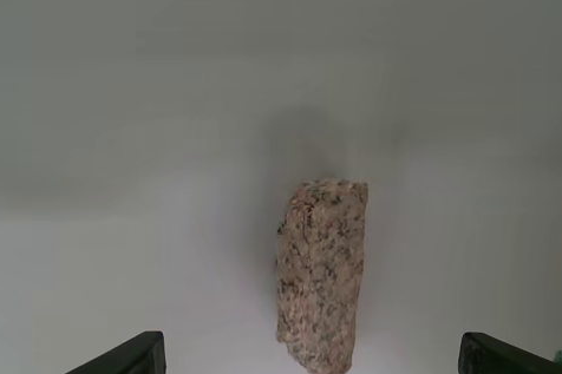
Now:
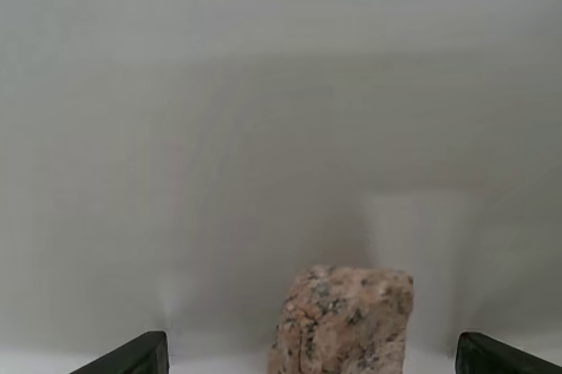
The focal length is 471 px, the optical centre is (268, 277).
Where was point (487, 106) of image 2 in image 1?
[405, 86]
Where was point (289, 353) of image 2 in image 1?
[297, 226]
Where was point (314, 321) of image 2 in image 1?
[311, 205]
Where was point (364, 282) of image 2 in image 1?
[339, 184]
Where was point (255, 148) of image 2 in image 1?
[261, 112]
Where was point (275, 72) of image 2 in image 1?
[274, 63]
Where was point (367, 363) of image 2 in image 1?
[343, 233]
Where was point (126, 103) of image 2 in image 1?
[176, 81]
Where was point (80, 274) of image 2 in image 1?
[139, 201]
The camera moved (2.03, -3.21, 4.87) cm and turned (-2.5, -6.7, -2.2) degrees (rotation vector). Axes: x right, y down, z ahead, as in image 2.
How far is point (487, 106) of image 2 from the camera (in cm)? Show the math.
Same point in image 1: (405, 86)
Lens distortion: small
Corrected for the turn = (405, 86) rotated by (2.5, 6.7, 2.2) degrees = (479, 59)
Disparity in y = 59 - 106 = -47 px
Pixels from centre = 59 - 277 = -218 px
Depth = (focal length * move down - pixels from centre * move ahead) / disparity = (471 * (-3.21) - (-218) * 4.87) / (-47) = (-1511.91 - (-1061.66)) / (-47) = -450.25 / (-47) = 9.6 cm
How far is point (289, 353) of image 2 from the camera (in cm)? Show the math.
Same point in image 1: (297, 226)
Lens distortion: small
Corrected for the turn = (297, 226) rotated by (2.5, 6.7, 2.2) degrees = (356, 206)
Disparity in y = 206 - 353 = -147 px
Pixels from centre = 206 - 277 = -71 px
Depth = (focal length * move down - pixels from centre * move ahead) / disparity = (471 * (-3.21) - (-71) * 4.87) / (-147) = (-1511.91 - (-345.77)) / (-147) = -1166.14 / (-147) = 7.9 cm
